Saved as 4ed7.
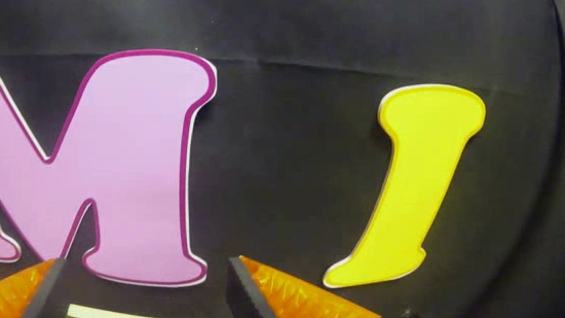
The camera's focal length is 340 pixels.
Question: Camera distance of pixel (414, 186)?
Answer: 0.373 m

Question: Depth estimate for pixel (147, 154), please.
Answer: 0.293 m

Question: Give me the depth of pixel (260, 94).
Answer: 0.301 m

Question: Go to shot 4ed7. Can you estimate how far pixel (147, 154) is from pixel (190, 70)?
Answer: 0.100 m

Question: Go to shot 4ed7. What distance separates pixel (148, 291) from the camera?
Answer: 0.362 m

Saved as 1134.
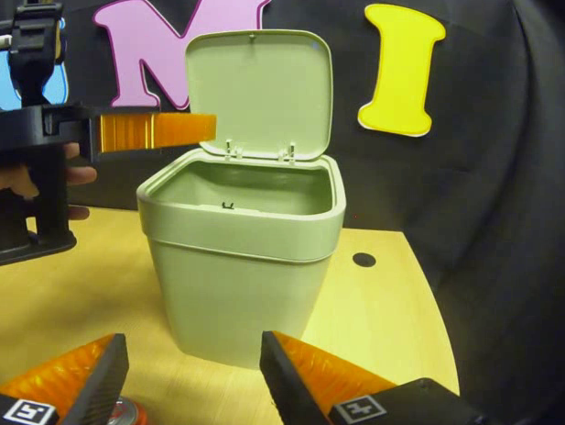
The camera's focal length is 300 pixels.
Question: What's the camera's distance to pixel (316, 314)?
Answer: 0.488 m

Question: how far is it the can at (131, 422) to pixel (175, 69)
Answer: 0.617 m

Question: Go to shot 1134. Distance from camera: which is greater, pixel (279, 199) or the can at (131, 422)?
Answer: pixel (279, 199)

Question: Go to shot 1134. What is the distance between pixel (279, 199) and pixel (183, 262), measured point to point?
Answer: 0.224 m

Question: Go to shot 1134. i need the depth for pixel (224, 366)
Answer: 0.353 m

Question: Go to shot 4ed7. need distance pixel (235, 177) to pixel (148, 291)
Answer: 0.207 m

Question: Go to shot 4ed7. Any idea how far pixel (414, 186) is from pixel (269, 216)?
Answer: 0.178 m

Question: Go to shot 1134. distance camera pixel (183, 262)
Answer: 0.267 m

